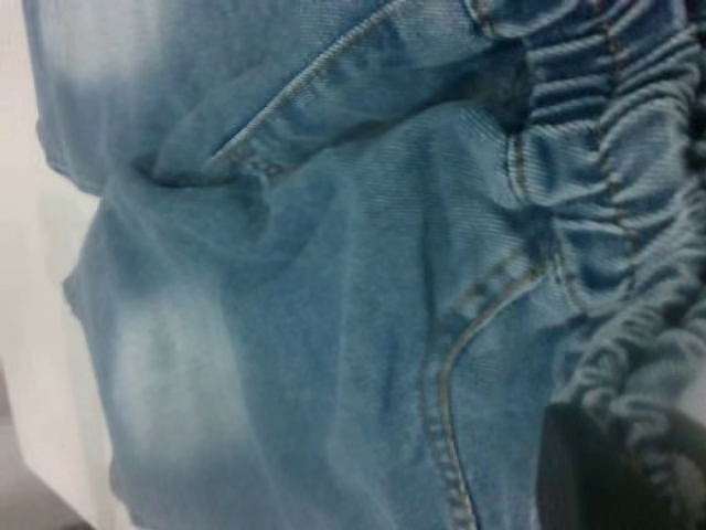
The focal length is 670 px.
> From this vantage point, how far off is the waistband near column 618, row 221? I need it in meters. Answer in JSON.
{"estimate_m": 0.154}
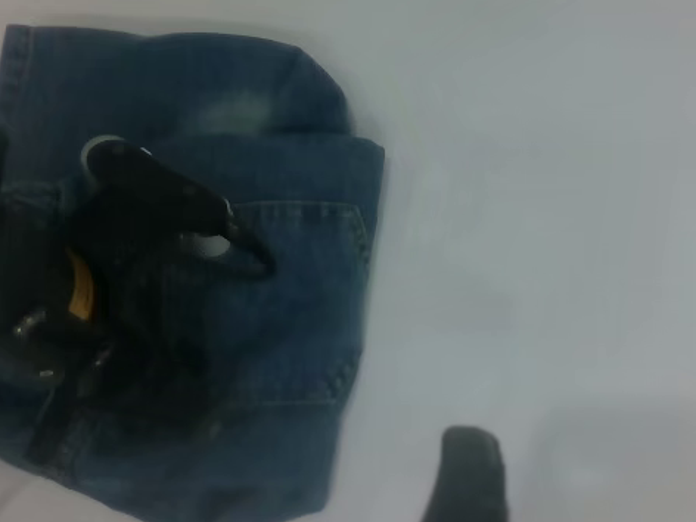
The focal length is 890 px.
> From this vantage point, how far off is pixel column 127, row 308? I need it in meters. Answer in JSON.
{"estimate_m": 0.513}
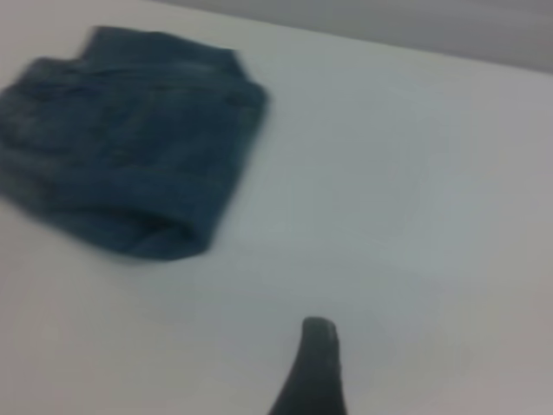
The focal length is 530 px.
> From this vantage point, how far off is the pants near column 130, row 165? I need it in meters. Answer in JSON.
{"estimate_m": 0.543}
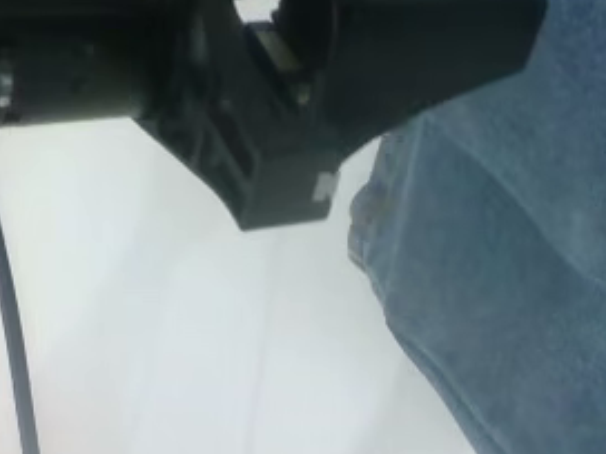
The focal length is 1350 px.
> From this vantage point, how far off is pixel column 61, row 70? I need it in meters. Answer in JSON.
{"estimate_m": 0.276}
